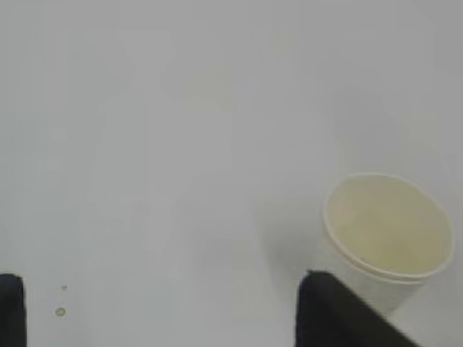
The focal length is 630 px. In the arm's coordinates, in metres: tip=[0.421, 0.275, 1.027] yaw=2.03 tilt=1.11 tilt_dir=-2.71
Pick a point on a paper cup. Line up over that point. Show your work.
Paper cup: pixel (384, 237)
Going straight down, the gripper lands: below the image
Offset right in the image ≈ 0.159 m
Offset up in the image ≈ 0.176 m
Image right, in the arm's axes = (cos(yaw), sin(yaw)) = (cos(2.03), sin(2.03)) = (-0.443, 0.896)
Image up, in the arm's axes = (-sin(yaw), cos(yaw)) = (-0.896, -0.443)
Move = offset right × image right + offset up × image up = 0.159 × (-0.443, 0.896) + 0.176 × (-0.896, -0.443) = (-0.228, 0.064) m
Goal = tip + move = (0.421, 0.275) + (-0.228, 0.064) = (0.193, 0.339) m
Length of the move = √((-0.228)² + 0.064²) = 0.237 m
Lined up before moving (within 0.02 m)? 0.237 ≥ 0.02, so no
